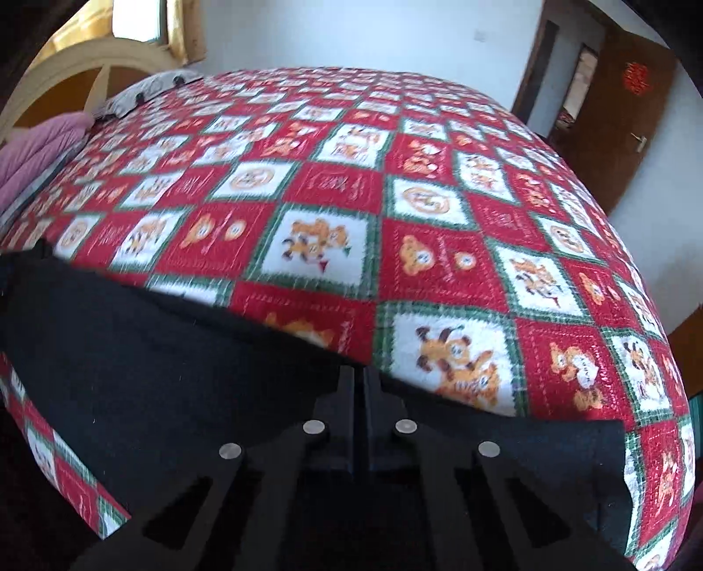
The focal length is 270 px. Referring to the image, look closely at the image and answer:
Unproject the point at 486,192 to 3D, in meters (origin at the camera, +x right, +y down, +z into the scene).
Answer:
(0.170, -0.141, 0.297)

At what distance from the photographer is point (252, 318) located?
162 millimetres

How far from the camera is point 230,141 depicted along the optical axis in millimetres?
351

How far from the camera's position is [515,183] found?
33.1cm

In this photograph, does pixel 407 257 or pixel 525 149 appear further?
pixel 525 149

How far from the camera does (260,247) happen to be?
199 millimetres

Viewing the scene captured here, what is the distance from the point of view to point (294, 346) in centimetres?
14.4

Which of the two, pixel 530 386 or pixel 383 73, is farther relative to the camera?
pixel 383 73

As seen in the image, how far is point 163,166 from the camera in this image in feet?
1.001

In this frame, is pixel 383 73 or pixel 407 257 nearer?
pixel 407 257

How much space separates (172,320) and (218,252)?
0.071 meters

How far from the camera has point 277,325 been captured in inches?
6.30

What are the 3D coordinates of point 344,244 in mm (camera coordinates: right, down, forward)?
(-8, -44, 205)

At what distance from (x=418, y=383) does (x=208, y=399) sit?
11.2 centimetres

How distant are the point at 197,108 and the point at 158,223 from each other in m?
0.521

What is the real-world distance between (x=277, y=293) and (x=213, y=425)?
93mm

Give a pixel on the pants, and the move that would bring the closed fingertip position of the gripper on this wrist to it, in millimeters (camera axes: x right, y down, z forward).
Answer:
(176, 365), offset (-106, 1, 2)

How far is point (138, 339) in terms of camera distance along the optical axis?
139mm
